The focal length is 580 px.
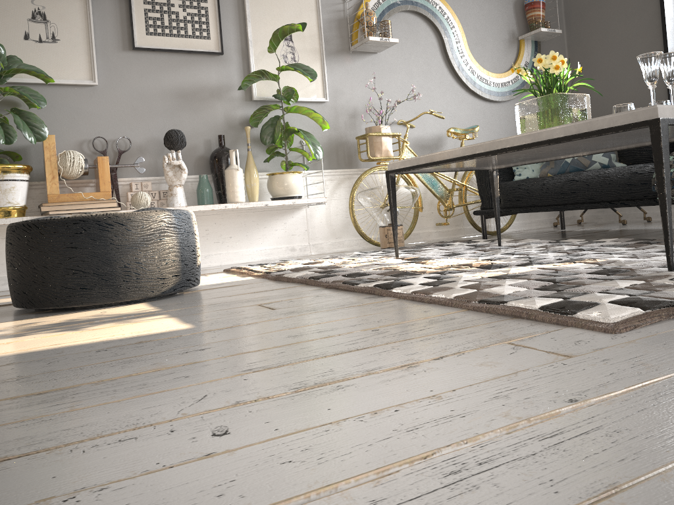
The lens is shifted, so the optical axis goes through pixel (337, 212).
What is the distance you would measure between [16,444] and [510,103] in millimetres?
4930

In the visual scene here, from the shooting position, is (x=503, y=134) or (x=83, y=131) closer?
(x=83, y=131)

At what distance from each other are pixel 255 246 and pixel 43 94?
5.18 feet

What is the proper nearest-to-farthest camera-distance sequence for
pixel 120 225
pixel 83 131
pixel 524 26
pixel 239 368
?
1. pixel 239 368
2. pixel 120 225
3. pixel 83 131
4. pixel 524 26

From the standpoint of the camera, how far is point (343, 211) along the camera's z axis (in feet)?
14.0

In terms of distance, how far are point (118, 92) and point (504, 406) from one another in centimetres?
338

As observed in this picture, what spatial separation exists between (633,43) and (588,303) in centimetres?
441

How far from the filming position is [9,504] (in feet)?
1.91

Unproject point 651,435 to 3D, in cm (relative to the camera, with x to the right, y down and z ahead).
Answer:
(34, 24, 62)

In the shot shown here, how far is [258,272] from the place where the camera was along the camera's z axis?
287cm

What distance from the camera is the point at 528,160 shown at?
9.40 ft

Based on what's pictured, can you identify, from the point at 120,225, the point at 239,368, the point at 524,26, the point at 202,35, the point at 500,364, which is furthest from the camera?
the point at 524,26

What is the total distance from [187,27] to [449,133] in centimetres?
206

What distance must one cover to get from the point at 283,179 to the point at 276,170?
0.30 metres

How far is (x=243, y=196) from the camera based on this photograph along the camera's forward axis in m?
3.62

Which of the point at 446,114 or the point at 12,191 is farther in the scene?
the point at 446,114

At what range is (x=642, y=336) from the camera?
1.05 meters

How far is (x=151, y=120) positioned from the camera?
12.0 ft

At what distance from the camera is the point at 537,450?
613 mm

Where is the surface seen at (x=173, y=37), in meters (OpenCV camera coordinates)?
(-1.04, -1.12, 3.72)

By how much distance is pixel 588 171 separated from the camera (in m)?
3.55

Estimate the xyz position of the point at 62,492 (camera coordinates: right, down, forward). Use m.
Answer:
(-0.28, 0.29, 0.60)
